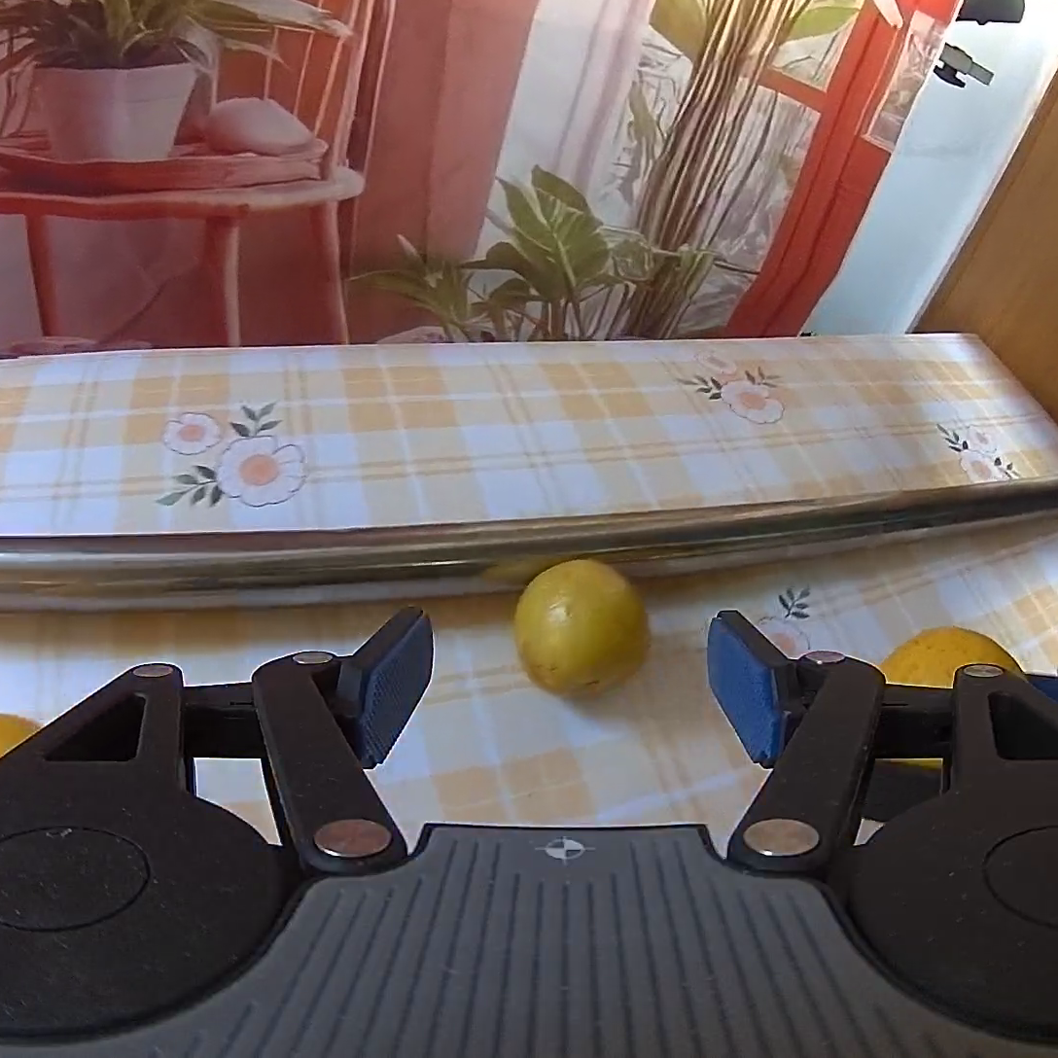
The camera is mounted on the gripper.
Scanning the photo from right to left, which object comes up first: the steel tube @ column 405, row 558 or the small yellow fruit @ column 582, row 626?
The small yellow fruit.
If a bug swapped left and right in a detector, which object would it wrongly call the left one, the small yellow fruit @ column 582, row 626 or the steel tube @ column 405, row 558?
The small yellow fruit.
